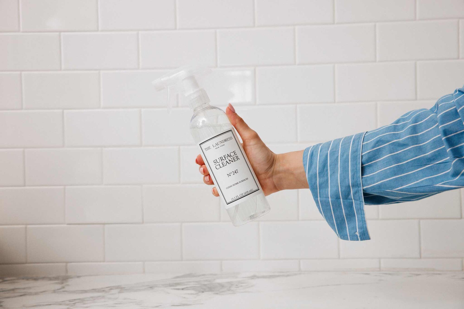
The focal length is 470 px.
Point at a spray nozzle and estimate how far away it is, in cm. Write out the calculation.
Position in the image: (183, 85)
Edge pixels: (151, 83), (204, 89)
Apparent span = √((204 − 151)² + (89 − 83)²) = 53 px
True span ≈ 7.8 cm
Depth = focal length × true span ÷ apparent span = 470 × 7.8 ÷ 53 = 69.2 cm
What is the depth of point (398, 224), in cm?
97.9
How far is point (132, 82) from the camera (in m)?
1.001
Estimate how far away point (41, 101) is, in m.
1.012
